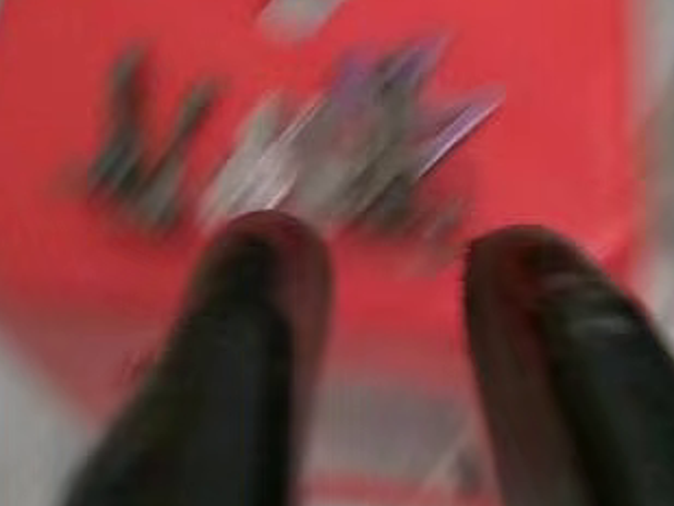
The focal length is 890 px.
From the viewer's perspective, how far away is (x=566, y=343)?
6.9cm

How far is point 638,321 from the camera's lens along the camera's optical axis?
0.071 metres

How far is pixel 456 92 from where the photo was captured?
0.316 meters

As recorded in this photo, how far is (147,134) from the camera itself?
327mm

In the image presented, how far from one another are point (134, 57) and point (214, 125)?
0.048 meters

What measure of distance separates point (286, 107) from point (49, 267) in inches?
3.97

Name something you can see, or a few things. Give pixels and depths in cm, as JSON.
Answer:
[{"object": "keys", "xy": [304, 136], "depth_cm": 31.2}]

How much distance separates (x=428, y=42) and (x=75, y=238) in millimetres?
147

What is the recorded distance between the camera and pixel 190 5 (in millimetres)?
349

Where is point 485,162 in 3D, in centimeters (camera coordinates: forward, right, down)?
(30.3, 5.1, -3.1)

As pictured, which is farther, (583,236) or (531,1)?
(531,1)

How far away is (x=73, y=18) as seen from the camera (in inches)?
13.98

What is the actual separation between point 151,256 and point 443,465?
457 millimetres

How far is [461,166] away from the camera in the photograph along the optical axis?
303 millimetres

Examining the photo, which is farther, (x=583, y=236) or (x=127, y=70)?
(x=127, y=70)

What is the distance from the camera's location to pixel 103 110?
0.335m

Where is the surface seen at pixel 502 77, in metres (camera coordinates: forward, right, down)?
(0.316, 0.060, -0.064)
